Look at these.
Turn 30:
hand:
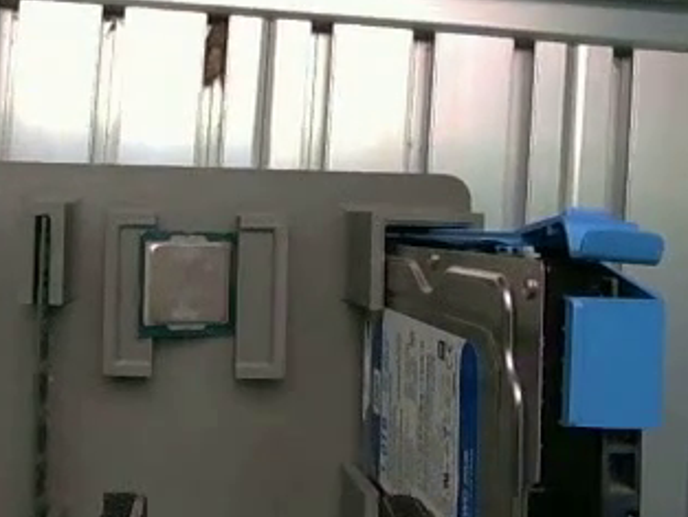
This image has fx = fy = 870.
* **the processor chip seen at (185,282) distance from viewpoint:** 12.1 in
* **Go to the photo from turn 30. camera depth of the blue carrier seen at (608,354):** 7.2 in
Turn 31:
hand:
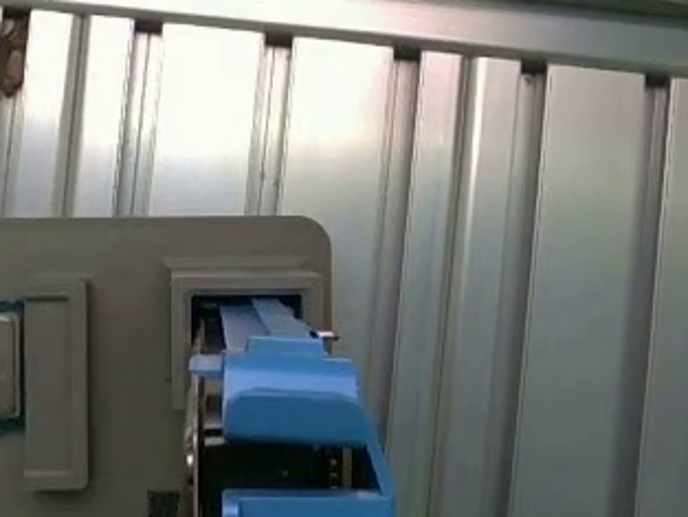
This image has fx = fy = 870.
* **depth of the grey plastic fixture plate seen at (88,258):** 9.6 in
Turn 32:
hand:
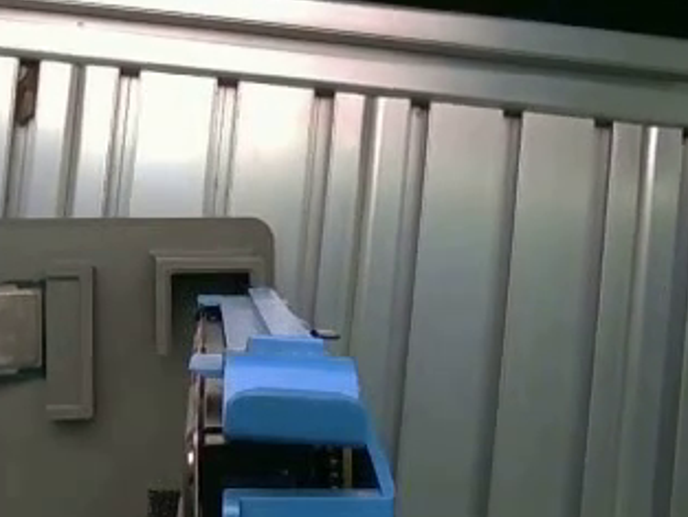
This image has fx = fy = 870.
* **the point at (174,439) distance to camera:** 13.3 in
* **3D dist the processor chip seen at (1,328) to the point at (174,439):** 3.1 in
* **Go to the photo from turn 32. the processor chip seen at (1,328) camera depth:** 12.4 in
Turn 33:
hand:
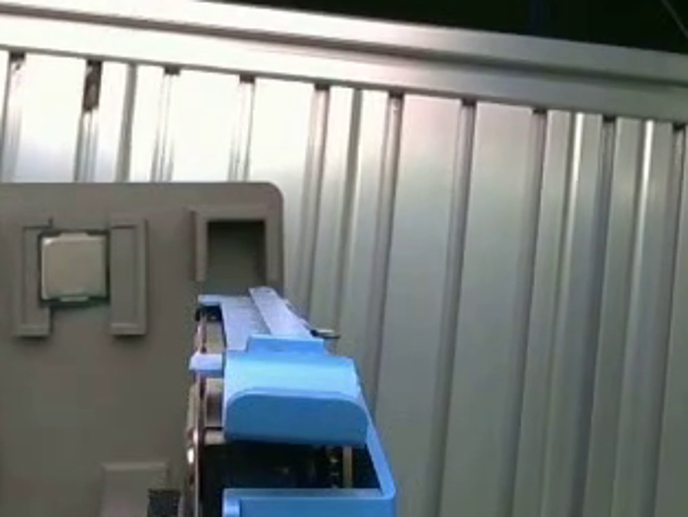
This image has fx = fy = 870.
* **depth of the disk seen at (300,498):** 4.3 in
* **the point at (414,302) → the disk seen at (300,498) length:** 14.4 in
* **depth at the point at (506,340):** 19.1 in
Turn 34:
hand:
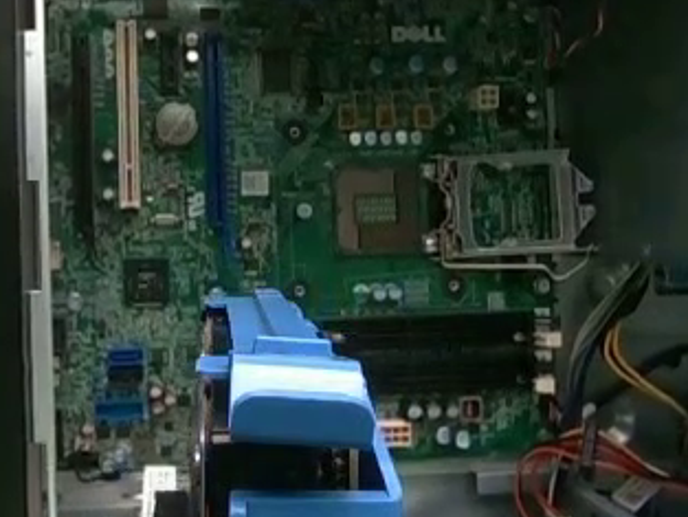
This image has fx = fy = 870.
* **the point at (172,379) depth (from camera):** 15.8 in
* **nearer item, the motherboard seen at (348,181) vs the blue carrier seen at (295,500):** the blue carrier
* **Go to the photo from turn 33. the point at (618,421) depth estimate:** 19.7 in
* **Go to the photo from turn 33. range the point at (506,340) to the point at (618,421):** 3.0 in
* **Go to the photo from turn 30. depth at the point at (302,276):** 12.7 in
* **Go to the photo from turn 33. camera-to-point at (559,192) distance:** 19.2 in
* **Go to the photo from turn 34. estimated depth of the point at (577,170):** 16.2 in
